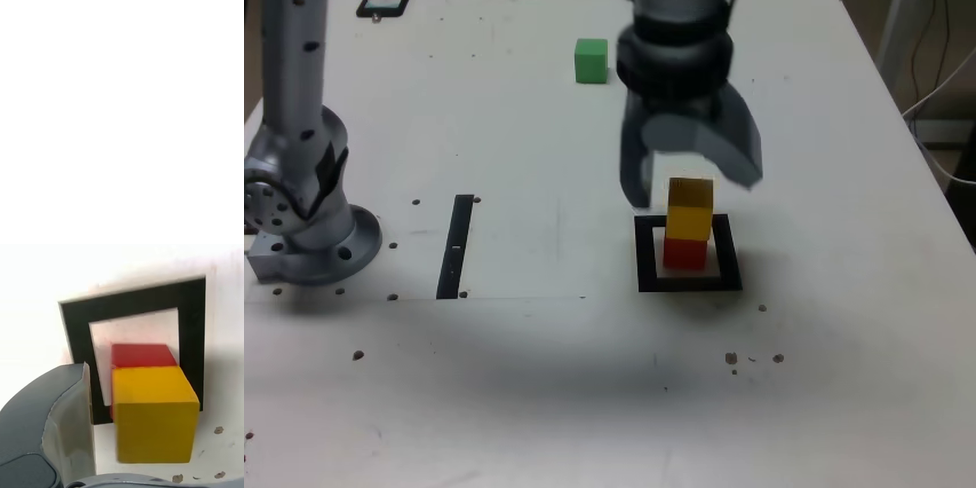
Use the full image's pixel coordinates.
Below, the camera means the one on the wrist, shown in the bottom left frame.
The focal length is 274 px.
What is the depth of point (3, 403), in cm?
23.2
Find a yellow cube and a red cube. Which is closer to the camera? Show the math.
Yellow cube: pixel (154, 412), depth: about 13.5 cm
Red cube: pixel (142, 355), depth: about 18.2 cm
Depths: 13.5 < 18.2
Closer: yellow cube
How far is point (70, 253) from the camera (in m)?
0.17
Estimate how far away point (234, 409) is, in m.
0.22
